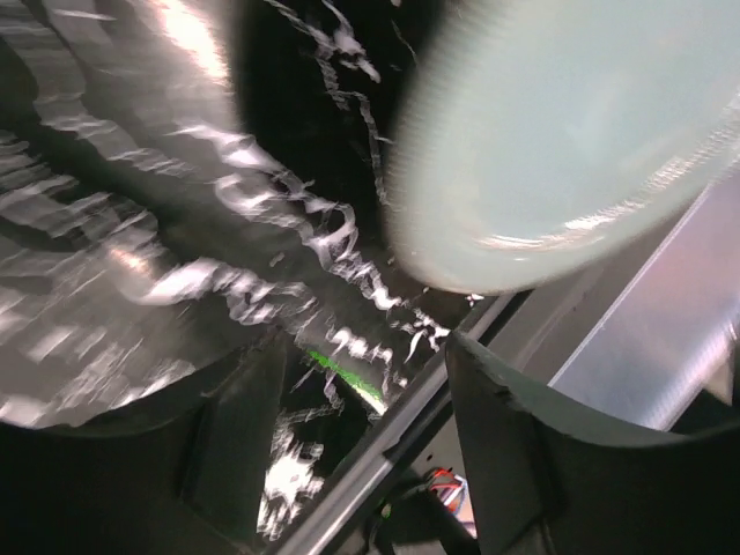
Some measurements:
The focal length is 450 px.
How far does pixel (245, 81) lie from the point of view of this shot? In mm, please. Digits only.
180
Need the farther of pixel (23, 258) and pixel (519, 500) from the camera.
pixel (23, 258)
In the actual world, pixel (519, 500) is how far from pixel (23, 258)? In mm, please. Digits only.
181
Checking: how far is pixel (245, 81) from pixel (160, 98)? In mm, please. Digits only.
34
